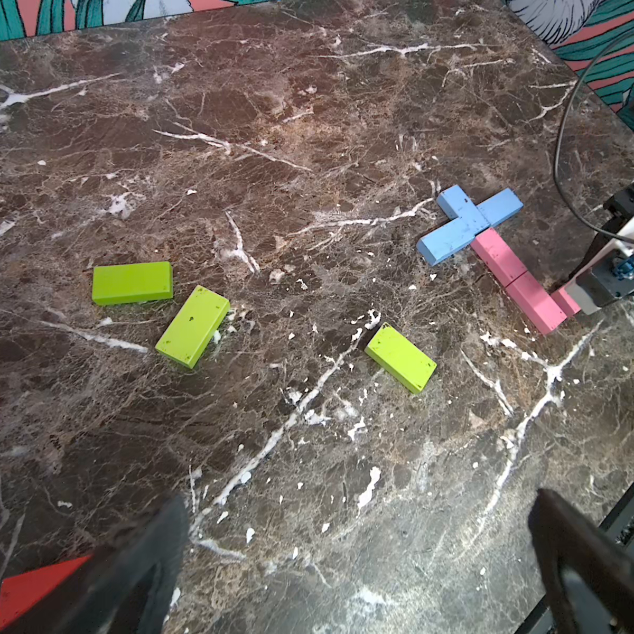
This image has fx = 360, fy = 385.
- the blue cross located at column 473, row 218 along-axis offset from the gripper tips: 341 millimeters
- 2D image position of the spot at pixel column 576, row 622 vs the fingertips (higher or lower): lower
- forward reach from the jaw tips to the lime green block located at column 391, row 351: 206 millimeters
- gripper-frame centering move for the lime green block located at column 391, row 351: 31 millimeters to the right, 89 millimeters down
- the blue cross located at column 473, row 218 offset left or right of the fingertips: 133 millimeters to the right
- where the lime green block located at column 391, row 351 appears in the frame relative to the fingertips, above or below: above
